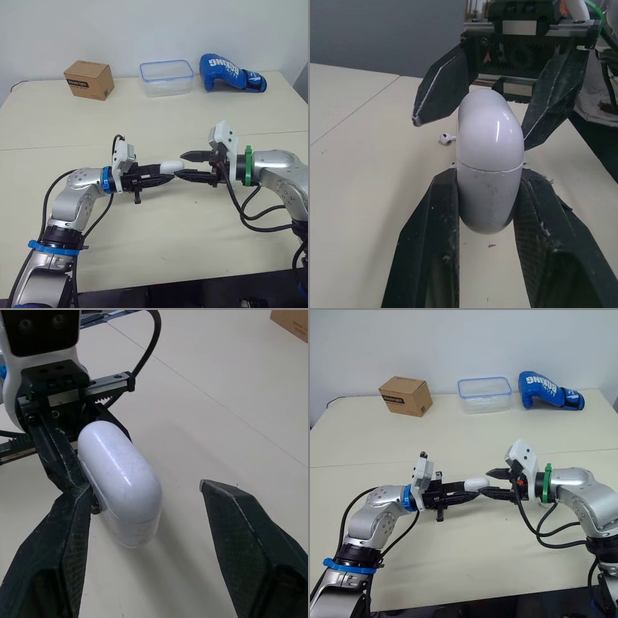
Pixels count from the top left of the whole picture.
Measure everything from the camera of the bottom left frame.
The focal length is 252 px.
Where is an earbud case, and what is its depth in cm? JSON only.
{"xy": [120, 479], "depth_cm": 8.6}
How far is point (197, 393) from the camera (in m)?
0.368
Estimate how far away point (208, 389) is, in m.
0.372
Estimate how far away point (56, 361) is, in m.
0.160
